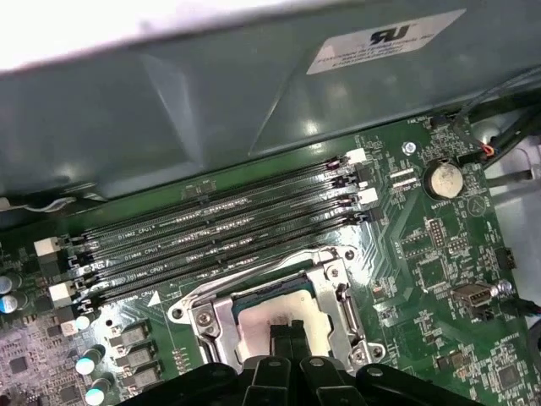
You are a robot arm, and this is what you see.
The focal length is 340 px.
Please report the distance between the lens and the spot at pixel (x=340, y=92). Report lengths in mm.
Its depth is about 97mm.
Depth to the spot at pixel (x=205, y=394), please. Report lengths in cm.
Close to 9.1cm.
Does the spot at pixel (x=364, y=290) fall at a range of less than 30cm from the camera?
yes
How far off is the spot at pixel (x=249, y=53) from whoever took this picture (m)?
The camera is 0.058m from the spot at pixel (x=249, y=53).
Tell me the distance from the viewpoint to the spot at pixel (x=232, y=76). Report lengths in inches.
I'd say 2.6in.
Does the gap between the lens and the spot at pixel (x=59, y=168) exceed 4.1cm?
yes
